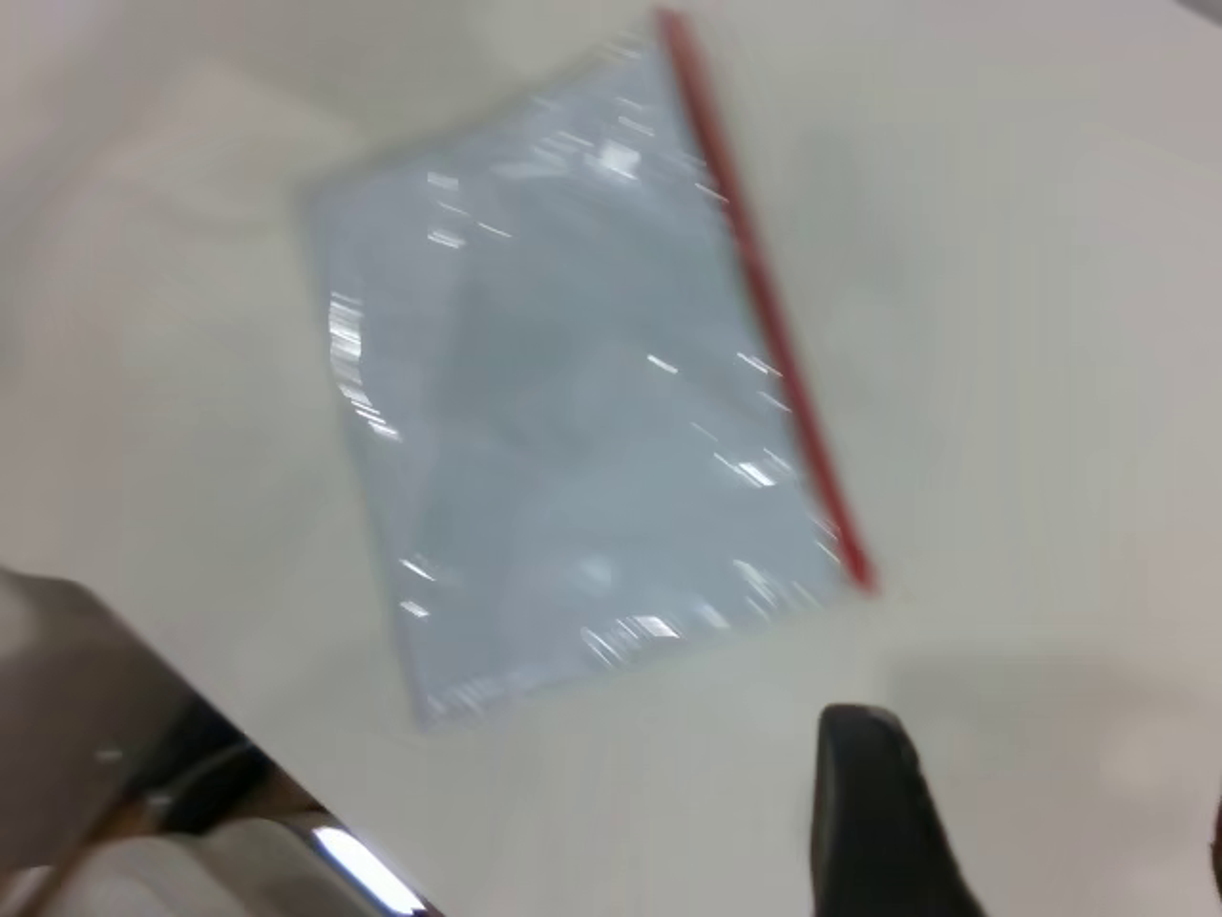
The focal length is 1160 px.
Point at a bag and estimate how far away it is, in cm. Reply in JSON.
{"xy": [571, 383], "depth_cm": 59.8}
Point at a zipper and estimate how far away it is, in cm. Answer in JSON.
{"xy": [772, 325], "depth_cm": 57.6}
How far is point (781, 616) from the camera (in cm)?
55.3
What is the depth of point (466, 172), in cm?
63.5
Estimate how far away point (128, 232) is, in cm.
68.4
